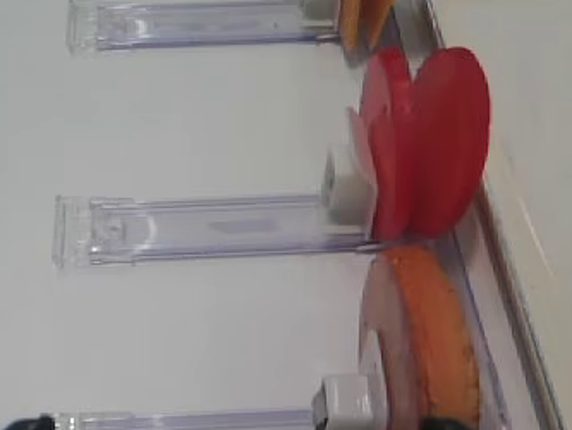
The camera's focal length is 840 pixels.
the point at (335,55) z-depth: 48 cm
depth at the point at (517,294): 38 cm
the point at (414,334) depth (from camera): 26 cm
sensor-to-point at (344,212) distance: 39 cm
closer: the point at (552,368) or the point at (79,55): The point at (552,368)
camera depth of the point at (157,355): 36 cm
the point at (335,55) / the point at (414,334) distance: 25 cm
